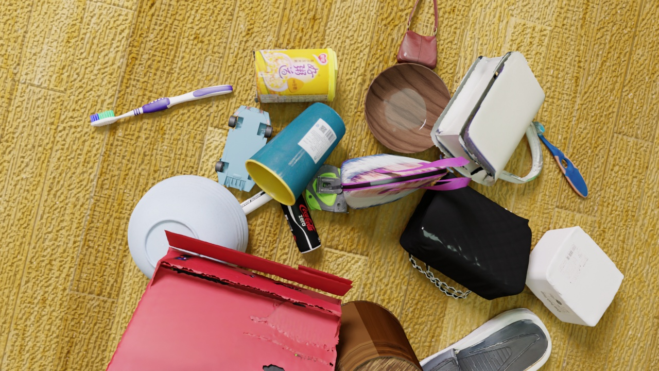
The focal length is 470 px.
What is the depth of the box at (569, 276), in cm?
65.9
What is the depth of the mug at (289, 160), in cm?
59.5
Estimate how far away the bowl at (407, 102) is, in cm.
63.8
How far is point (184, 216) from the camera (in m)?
0.542
